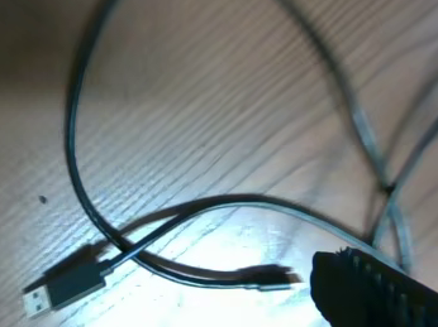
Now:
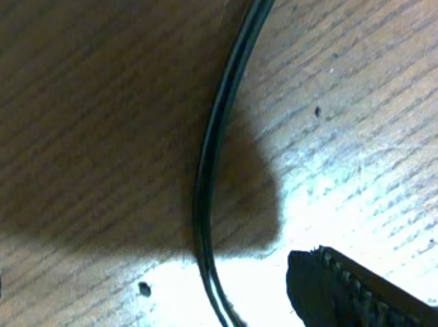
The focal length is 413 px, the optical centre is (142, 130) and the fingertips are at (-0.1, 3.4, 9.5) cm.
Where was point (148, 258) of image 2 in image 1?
[42, 180]
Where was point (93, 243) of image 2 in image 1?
[11, 174]
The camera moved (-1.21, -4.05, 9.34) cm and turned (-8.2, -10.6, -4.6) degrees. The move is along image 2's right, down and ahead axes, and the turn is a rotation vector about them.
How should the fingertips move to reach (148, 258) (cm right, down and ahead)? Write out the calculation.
Same point in image 1: (42, 180)
Lens distortion: small
With the camera's turn undone = (42, 180) rotated by (8.2, 10.6, 4.6) degrees = (119, 115)
Disparity in y = 115 - 258 = -143 px
Pixels from centre = 115 - 130 = -15 px
Depth = (focal length * move down - pixels from centre * move ahead) / disparity = (413 * (-4.05) - (-15) * 9.34) / (-143) = (-1672.65 - (-140.1)) / (-143) = -1532.55 / (-143) = 10.7 cm
Right of the camera = (x - centre x) * depth / focal length = (148 - 142) * 10.7 / 413 = 0.2 cm
Down from the camera = (y - centre y) * depth / focal length = (258 - 130) * 10.7 / 413 = 3.3 cm
Offset = (right, down, depth) - fingertips = (0.2, 3.3, 10.7) - (-0.1, 3.4, 9.5) = (0.3, -0.1, 1.2) cm
Would closing now pinch that exact spot? maybe
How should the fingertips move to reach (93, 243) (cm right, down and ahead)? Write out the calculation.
Same point in image 1: (11, 174)
Lens distortion: small
With the camera's turn undone = (11, 174) rotated by (8.2, 10.6, 4.6) degrees = (91, 107)
Disparity in y = 107 - 243 = -136 px
Pixels from centre = 107 - 130 = -23 px
Depth = (focal length * move down - pixels from centre * move ahead) / disparity = (413 * (-4.05) - (-23) * 9.34) / (-136) = (-1672.65 - (-214.82)) / (-136) = -1457.83 / (-136) = 10.7 cm
Right of the camera = (x - centre x) * depth / focal length = (93 - 142) * 10.7 / 413 = -1.3 cm
Down from the camera = (y - centre y) * depth / focal length = (243 - 130) * 10.7 / 413 = 2.9 cm
Offset = (right, down, depth) - fingertips = (-1.3, 2.9, 10.7) - (-0.1, 3.4, 9.5) = (-1.2, -0.5, 1.2) cm
Would closing now pinch that exact spot? maybe
